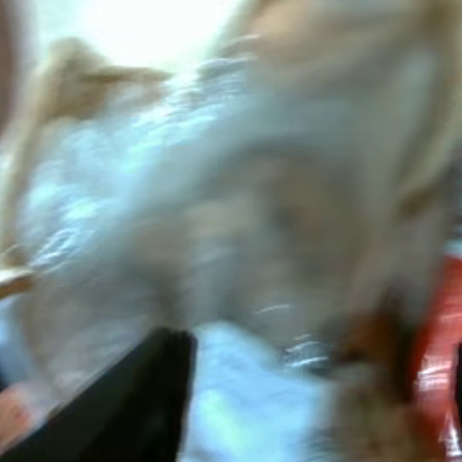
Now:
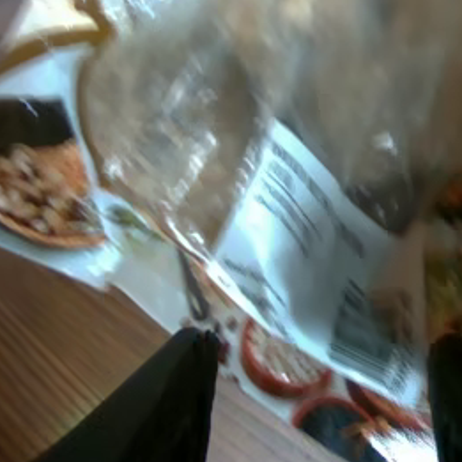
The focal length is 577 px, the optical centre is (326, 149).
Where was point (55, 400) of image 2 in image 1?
out of view
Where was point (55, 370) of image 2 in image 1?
out of view
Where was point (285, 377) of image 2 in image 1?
out of view
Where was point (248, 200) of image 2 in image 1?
hidden
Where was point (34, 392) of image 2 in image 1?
out of view
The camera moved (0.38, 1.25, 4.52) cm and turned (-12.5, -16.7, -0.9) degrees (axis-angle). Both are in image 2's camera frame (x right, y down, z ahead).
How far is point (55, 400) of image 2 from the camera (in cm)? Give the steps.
In image 1: out of view, so can't triangulate
Estimated depth ≈ 20.8 cm
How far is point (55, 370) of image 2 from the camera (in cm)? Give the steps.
In image 1: out of view, so can't triangulate
Estimated depth ≈ 20.4 cm
